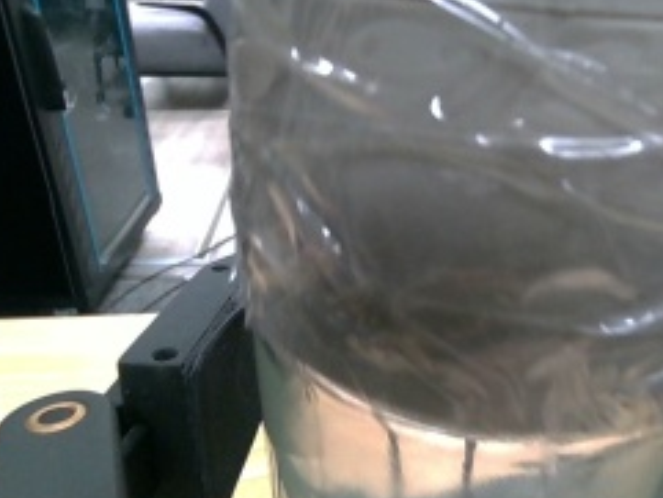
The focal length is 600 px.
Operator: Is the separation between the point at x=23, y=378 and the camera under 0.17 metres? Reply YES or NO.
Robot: NO
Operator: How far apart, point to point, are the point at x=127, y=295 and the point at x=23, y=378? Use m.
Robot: 1.29
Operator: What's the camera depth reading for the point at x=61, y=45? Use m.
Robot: 1.29
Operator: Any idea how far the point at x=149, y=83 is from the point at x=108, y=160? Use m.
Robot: 2.23
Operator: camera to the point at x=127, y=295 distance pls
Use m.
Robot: 1.56
